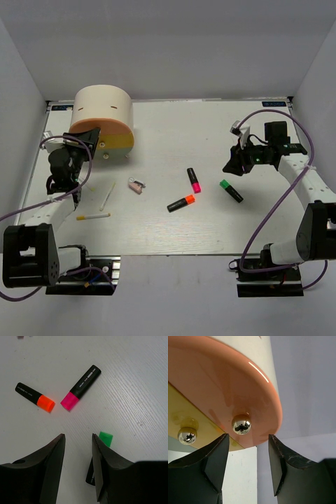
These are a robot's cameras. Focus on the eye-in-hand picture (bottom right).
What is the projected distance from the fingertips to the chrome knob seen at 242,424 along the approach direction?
I'd say 1.3 cm.
